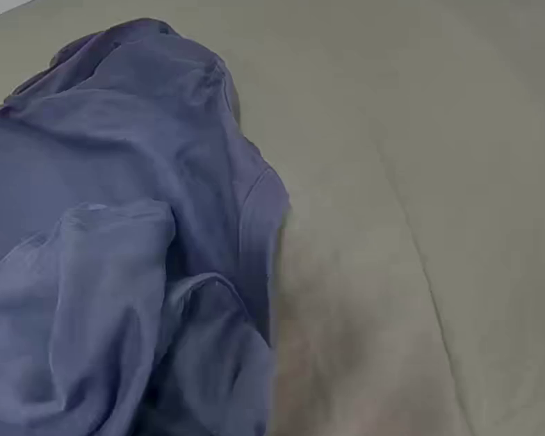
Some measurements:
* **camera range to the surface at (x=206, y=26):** 424 millimeters
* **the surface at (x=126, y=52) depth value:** 310 millimeters
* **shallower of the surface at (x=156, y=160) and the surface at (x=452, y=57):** the surface at (x=156, y=160)
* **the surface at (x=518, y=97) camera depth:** 299 millimeters
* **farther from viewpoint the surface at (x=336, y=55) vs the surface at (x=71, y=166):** the surface at (x=336, y=55)
